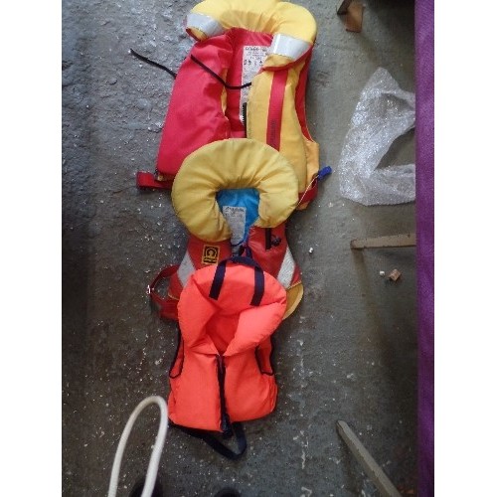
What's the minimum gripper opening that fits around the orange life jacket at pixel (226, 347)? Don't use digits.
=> Twenty-four centimetres
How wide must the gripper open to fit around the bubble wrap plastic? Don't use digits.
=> Twenty-one centimetres
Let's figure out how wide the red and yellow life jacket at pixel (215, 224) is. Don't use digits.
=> Thirty-two centimetres
